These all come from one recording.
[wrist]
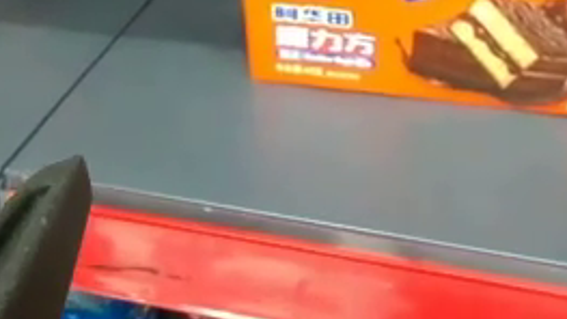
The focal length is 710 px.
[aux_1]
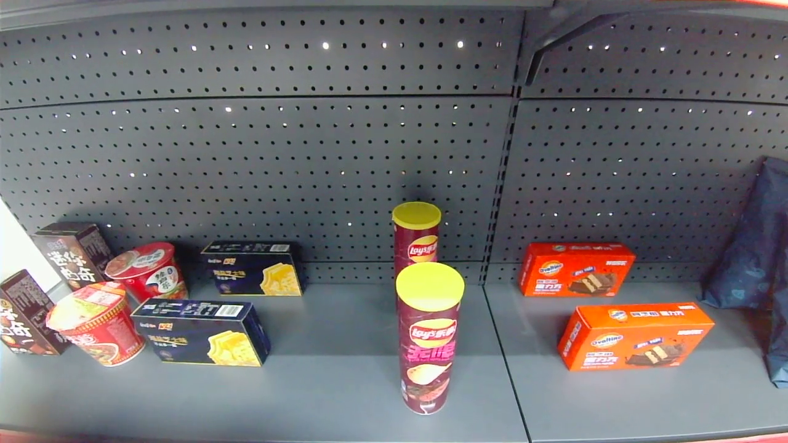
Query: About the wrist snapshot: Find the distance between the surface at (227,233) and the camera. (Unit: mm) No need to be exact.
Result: 291 mm
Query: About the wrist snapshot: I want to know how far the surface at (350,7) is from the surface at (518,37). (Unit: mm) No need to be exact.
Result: 79 mm
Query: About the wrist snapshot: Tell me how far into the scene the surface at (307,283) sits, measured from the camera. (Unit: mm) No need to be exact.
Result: 285 mm
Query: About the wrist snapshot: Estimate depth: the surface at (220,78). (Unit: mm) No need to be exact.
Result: 376 mm
